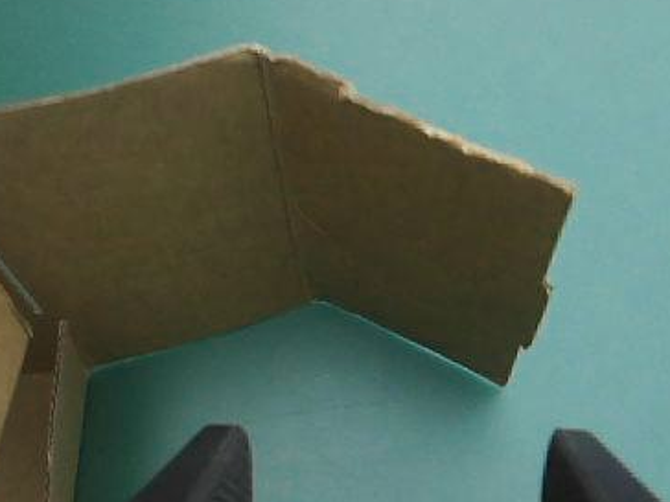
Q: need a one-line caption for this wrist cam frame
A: A folded piece of brown cardboard stands on a teal surface in front of the gripper.
Q: Say the depth of the spot at 512,236.
A: ~0.310m
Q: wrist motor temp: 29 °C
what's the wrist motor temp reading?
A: 29 °C
Q: Does the camera see the spot at 83,219 from a shorter distance than the spot at 556,357?
A: Yes
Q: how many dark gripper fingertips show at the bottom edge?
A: Two
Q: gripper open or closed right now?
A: Open
Q: Camera-to-panel at pixel 354,241 range?
A: ~0.367m
Q: how far apart the spot at 512,236 and the panel at pixel 354,241
A: ~0.078m
